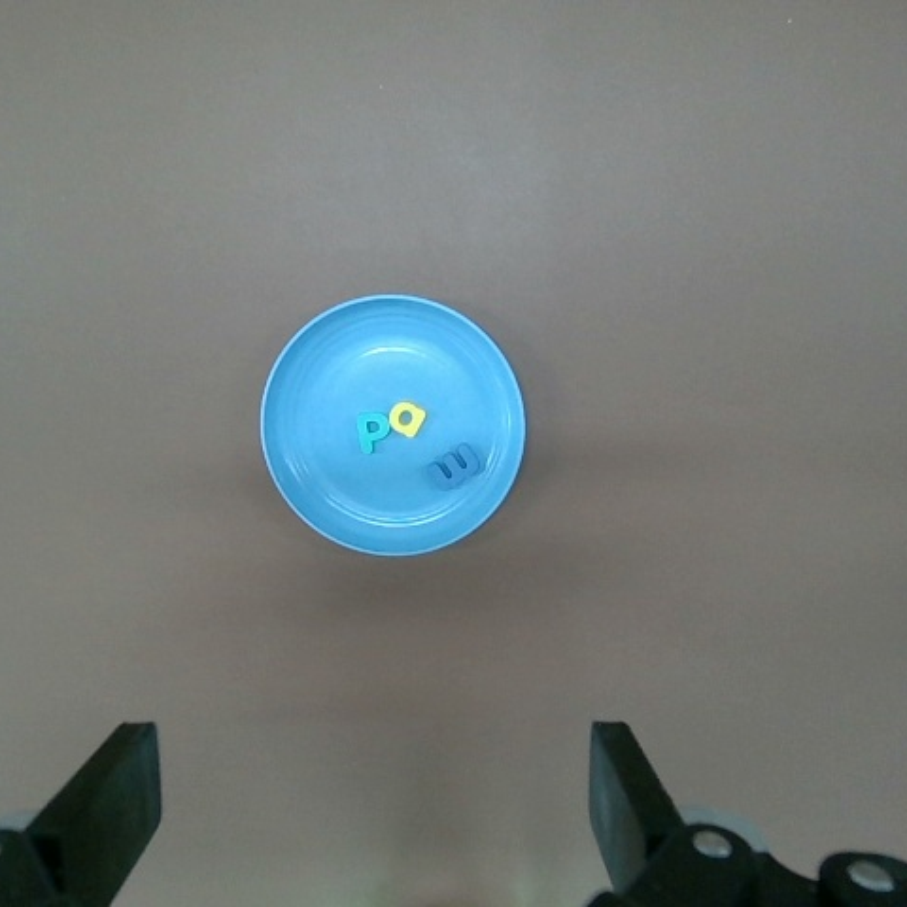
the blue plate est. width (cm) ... 20
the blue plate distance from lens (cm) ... 56
